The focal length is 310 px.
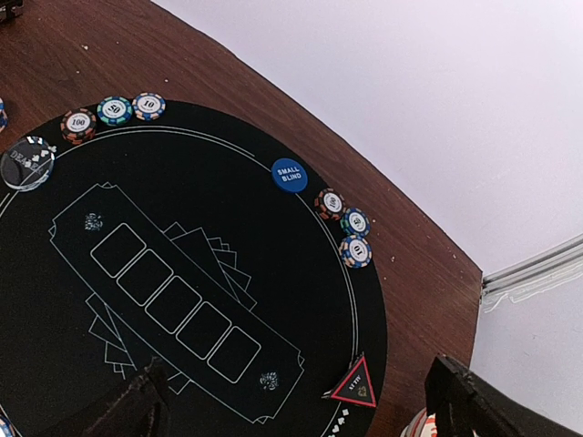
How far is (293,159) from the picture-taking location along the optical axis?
396mm

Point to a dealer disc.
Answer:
(26, 162)

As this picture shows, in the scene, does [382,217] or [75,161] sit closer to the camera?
[75,161]

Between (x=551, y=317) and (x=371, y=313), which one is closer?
(x=371, y=313)

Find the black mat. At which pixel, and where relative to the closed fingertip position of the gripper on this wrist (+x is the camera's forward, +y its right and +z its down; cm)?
(301,300), offset (22.1, 0.4, 3.3)

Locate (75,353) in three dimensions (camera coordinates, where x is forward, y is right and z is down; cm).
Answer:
(19.1, -18.1, 11.3)

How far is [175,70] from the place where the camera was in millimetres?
370

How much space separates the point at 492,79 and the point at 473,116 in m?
0.062

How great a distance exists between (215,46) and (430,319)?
525 mm

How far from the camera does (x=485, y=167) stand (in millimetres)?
401

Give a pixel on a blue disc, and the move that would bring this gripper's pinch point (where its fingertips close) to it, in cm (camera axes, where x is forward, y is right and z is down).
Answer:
(288, 174), offset (28.4, -1.1, -10.5)

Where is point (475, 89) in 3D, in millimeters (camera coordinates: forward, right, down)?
(334, 234, -165)

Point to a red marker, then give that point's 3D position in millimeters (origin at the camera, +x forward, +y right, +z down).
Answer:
[355, 387], at (285, 62, 179)

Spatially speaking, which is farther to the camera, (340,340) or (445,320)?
(445,320)

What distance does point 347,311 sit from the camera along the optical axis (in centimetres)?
33.4

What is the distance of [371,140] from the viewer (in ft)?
1.510

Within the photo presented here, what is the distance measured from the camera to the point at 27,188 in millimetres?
217

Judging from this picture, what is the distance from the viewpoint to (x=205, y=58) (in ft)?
1.340

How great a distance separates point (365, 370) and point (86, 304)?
0.281 m

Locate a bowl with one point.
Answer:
(421, 426)

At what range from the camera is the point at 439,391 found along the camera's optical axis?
84mm

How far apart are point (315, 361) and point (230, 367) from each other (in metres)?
0.090
